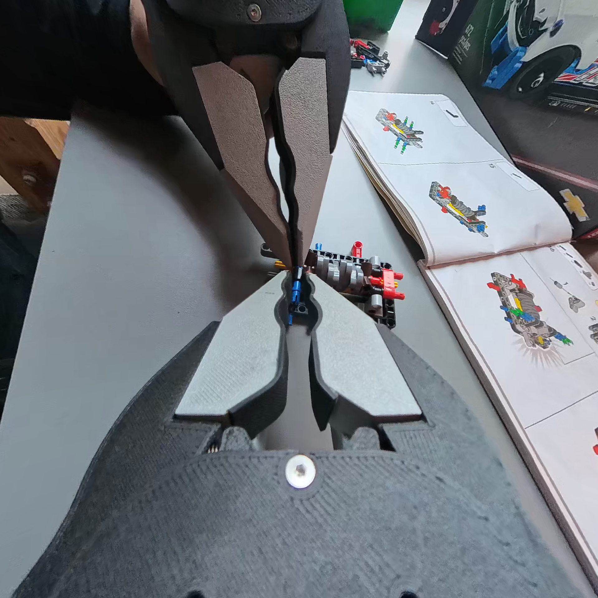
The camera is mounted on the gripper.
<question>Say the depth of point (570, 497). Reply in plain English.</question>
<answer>Point (570, 497) appears at a camera distance of 0.157 metres.</answer>
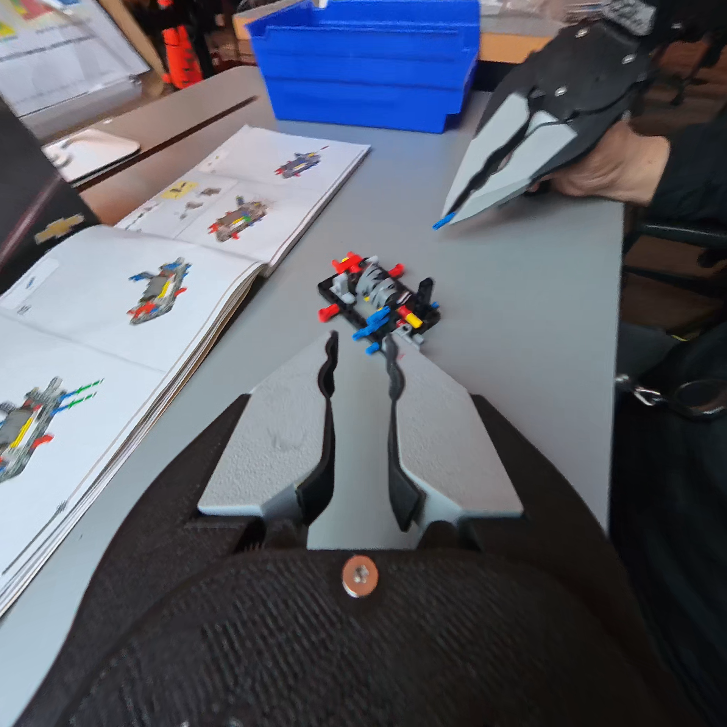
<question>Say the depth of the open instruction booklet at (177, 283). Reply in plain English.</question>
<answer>The open instruction booklet at (177, 283) appears at a camera distance of 0.259 metres.</answer>
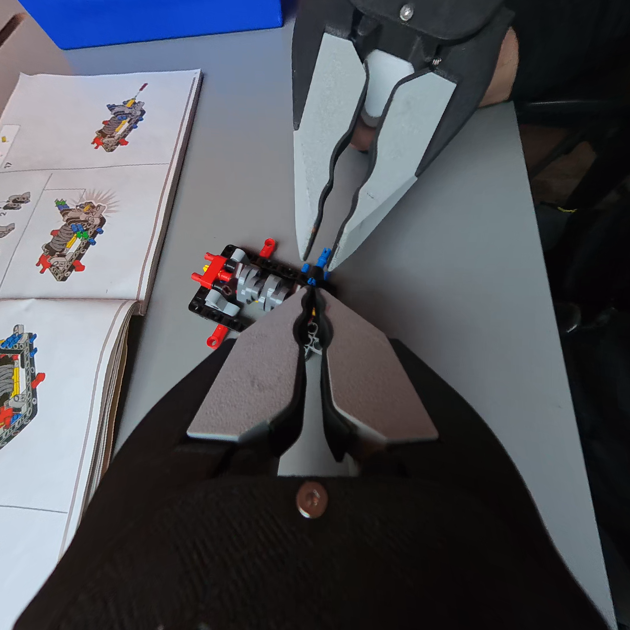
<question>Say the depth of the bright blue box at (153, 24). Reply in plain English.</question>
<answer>The bright blue box at (153, 24) appears at a camera distance of 0.292 metres.</answer>
